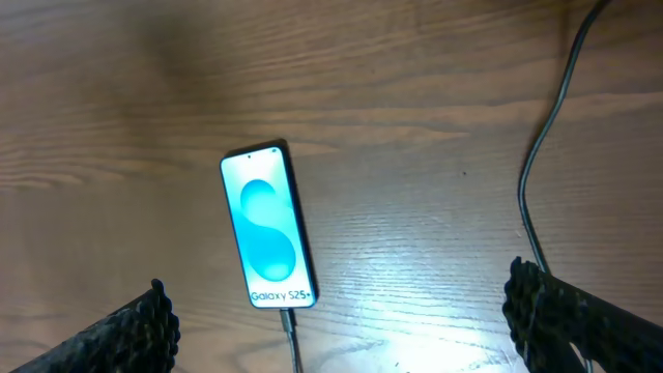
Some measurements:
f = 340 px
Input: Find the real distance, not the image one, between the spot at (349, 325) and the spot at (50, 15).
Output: My estimate is 49.9 cm.
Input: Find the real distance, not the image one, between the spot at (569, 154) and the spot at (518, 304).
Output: My estimate is 20.8 cm.
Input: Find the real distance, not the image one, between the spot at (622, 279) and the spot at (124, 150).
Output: My estimate is 48.3 cm.
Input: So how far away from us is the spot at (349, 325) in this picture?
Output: Close to 31.8 cm.
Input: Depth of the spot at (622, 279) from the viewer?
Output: The depth is 23.8 cm.
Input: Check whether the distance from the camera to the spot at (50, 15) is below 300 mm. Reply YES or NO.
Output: NO
